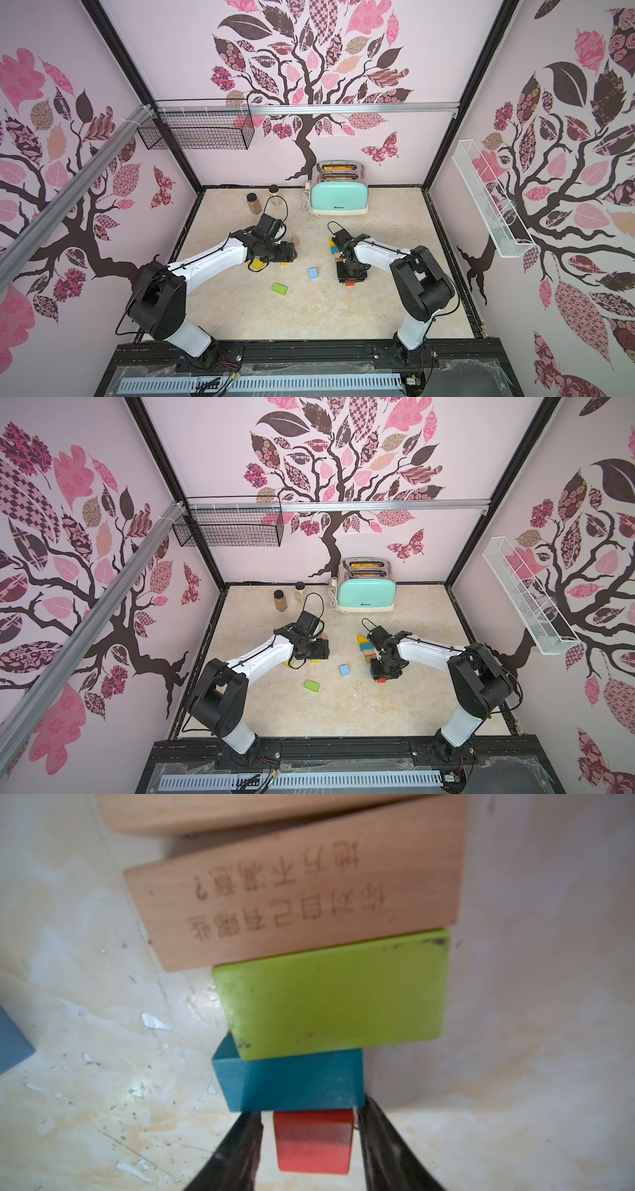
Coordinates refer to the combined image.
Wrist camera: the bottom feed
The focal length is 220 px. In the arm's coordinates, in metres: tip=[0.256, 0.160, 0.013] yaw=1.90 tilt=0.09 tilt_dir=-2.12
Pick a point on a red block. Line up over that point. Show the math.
Red block: at (314, 1141)
Spot straight below the gripper: (312, 1113)
Gap right in the image ≈ 0.001 m
Gap up in the image ≈ -0.001 m
Image right, in the arm's axes = (cos(yaw), sin(yaw)) = (cos(1.90), sin(1.90)) = (-0.323, 0.946)
Image up, in the arm's axes = (-sin(yaw), cos(yaw)) = (-0.946, -0.323)
Move = gap right * image right + gap up * image up = 0.001 * (-0.323, 0.946) + (-0.001) * (-0.946, -0.323) = (0.001, 0.001) m
New position = tip + move = (0.256, 0.160) + (0.001, 0.001) = (0.257, 0.161) m
Length of the move = sqrt(0.001^2 + 0.001^2) = 0.001 m
Lined up before the move (within 0.02 m)? 0.001 < 0.02, so yes
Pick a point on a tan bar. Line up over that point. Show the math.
Tan bar: at (292, 897)
Spot straight below the gripper: (312, 1113)
Gap right in the image ≈ -0.005 m
Gap up in the image ≈ 0.081 m
Image right, in the arm's axes = (cos(yaw), sin(yaw)) = (cos(1.90), sin(1.90)) = (-0.323, 0.946)
Image up, in the arm's axes = (-sin(yaw), cos(yaw)) = (-0.946, -0.323)
Move = gap right * image right + gap up * image up = -0.005 * (-0.323, 0.946) + 0.081 * (-0.946, -0.323) = (-0.075, -0.031) m
New position = tip + move = (0.256, 0.160) + (-0.075, -0.031) = (0.181, 0.129) m
Length of the move = sqrt((-0.075)^2 + (-0.031)^2) = 0.081 m
Lined up before the move (within 0.02 m)? 0.081 >= 0.02, so no
